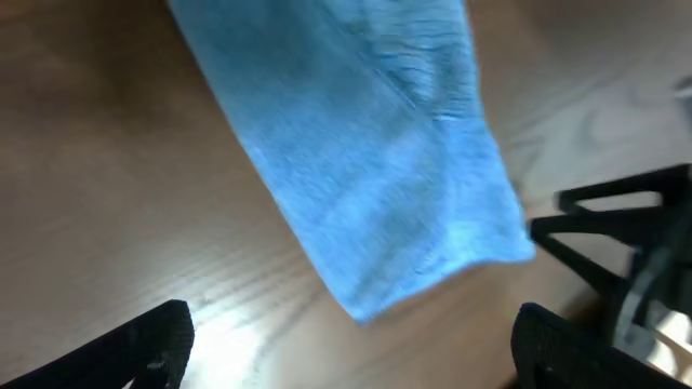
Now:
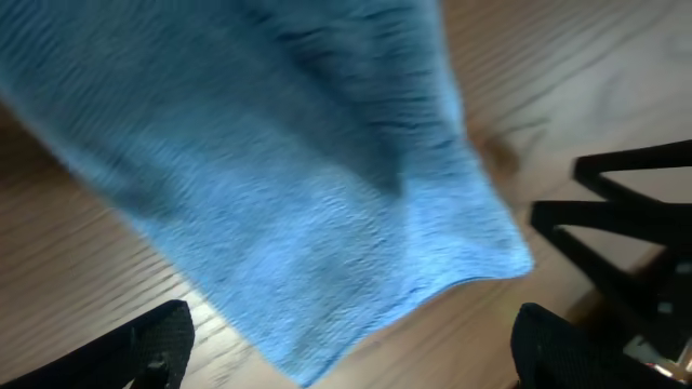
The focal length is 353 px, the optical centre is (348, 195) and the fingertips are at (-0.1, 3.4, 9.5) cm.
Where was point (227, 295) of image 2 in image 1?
[316, 236]
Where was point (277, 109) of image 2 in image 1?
[369, 98]
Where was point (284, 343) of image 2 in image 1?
[352, 280]
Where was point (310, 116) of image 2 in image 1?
[391, 104]
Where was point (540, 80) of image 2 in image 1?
[537, 109]
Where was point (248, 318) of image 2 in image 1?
[329, 255]
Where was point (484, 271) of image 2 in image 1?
[495, 254]
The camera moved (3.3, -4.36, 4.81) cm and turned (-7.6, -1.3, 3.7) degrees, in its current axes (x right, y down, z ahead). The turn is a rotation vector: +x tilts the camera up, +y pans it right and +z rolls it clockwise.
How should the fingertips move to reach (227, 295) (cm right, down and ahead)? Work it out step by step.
Match in image 1: (316, 236)
Lens distortion: small
With the camera's turn undone = (316, 236) rotated by (7.6, 1.3, -3.7) degrees = (325, 191)
Shift in y = 191 - 295 = -104 px
Pixels from centre = 191 - 195 = -4 px
Depth = (focal length * move down - pixels from centre * move ahead) / shift = (353 * (-4.36) - (-4) * 4.81) / (-104) = (-1539.08 - (-19.24)) / (-104) = -1519.84 / (-104) = 14.6 cm
Right of the camera = (x - centre x) * depth / focal length = (227 - 348) * 14.6 / 353 = -5.0 cm
Down from the camera = (y - centre y) * depth / focal length = (295 - 195) * 14.6 / 353 = 4.1 cm
From the fingertips = (right, down, depth) - fingertips = (-5.0, 4.1, 14.6) - (-0.1, 3.4, 9.5) = (-4.9, 0.7, 5.1) cm
If I closed now, would that point be between the fingertips? no
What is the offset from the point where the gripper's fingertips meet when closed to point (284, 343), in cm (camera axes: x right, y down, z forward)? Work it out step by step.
Match in image 1: (352, 280)
Lens distortion: small
With the camera's turn undone = (352, 280) rotated by (7.6, 1.3, -3.7) degrees = (364, 231)
Shift in y = 231 - 343 = -112 px
Pixels from centre = 231 - 195 = 36 px
Depth = (focal length * move down - pixels from centre * move ahead) / shift = (353 * (-4.36) - 36 * 4.81) / (-112) = (-1539.08 - 173.16) / (-112) = -1712.24 / (-112) = 15.3 cm
Right of the camera = (x - centre x) * depth / focal length = (284 - 348) * 15.3 / 353 = -2.8 cm
Down from the camera = (y - centre y) * depth / focal length = (343 - 195) * 15.3 / 353 = 6.4 cm
From the fingertips = (right, down, depth) - fingertips = (-2.8, 6.4, 15.3) - (-0.1, 3.4, 9.5) = (-2.7, 3.0, 5.8) cm
If I closed now, would that point be between the fingertips? no
